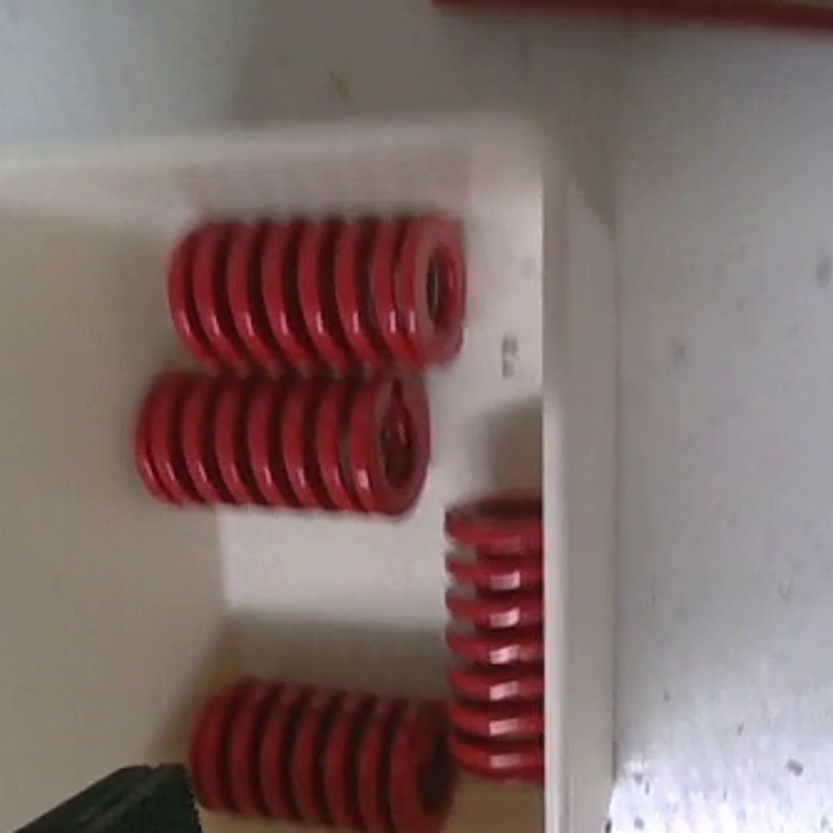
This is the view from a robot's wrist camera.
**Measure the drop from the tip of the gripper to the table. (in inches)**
4.3 in

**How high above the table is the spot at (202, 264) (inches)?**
1.1 in

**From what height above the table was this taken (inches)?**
7.6 in

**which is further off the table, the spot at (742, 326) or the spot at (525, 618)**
the spot at (525, 618)

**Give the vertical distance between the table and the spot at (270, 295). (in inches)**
1.1 in

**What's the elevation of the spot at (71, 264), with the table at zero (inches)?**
1.4 in

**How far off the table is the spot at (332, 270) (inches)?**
1.0 in

